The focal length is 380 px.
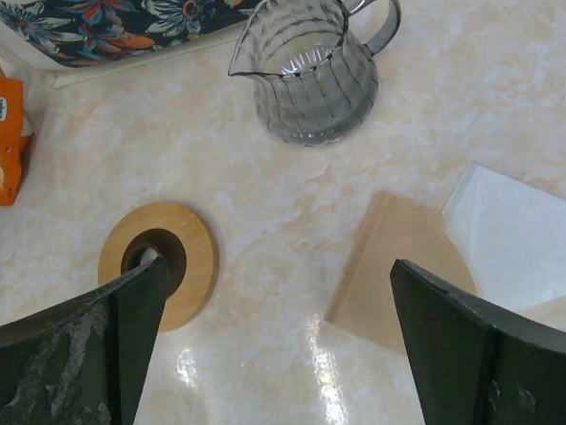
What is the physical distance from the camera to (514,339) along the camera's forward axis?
73 mm

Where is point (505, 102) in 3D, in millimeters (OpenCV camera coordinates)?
(181, -90, 301)

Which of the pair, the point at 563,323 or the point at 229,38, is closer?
the point at 563,323

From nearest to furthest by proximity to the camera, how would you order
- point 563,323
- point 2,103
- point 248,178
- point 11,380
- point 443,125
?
point 11,380 < point 563,323 < point 443,125 < point 248,178 < point 2,103

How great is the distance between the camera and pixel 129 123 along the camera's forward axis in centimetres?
40.4

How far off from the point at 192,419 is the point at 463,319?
29.1 cm

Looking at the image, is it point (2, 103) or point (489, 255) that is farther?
point (2, 103)

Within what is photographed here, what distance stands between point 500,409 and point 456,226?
23.1cm

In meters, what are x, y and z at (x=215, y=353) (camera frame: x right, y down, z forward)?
(-0.057, 0.121, 0.319)

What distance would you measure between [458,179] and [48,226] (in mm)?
407

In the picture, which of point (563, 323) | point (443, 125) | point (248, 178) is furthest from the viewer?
point (248, 178)

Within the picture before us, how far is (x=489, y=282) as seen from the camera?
26.8cm

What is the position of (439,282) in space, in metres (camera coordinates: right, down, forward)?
(0.048, 0.022, 0.115)

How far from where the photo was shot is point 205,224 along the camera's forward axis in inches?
13.55

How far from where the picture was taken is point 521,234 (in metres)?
0.268

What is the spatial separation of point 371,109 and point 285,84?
0.087 meters

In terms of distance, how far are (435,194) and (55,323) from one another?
280mm

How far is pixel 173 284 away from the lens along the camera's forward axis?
0.330m

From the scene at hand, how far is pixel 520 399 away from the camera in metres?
0.068

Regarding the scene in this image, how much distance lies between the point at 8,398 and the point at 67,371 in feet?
0.056

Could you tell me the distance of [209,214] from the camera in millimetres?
352

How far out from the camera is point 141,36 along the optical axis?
13.63 inches

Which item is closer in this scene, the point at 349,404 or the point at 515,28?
the point at 349,404
